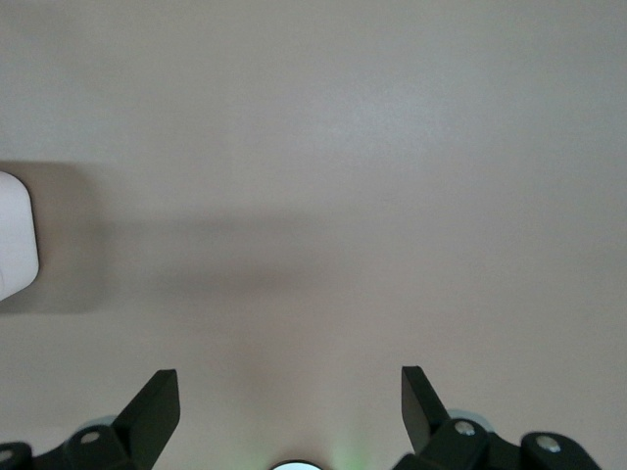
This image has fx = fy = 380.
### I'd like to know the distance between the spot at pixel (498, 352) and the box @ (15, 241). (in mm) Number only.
799

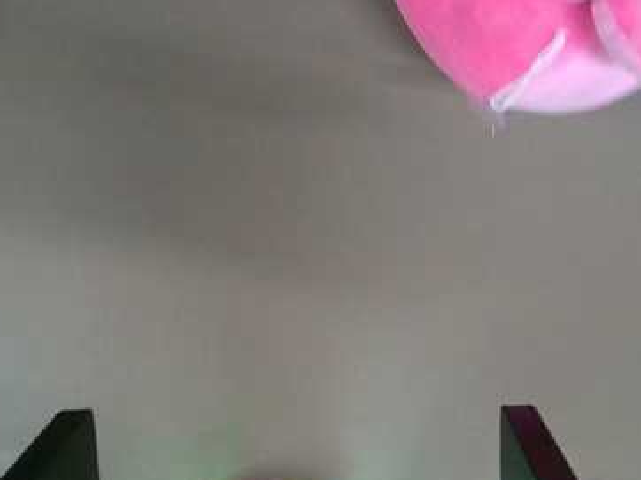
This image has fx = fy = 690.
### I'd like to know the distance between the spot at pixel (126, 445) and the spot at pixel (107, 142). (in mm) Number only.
330

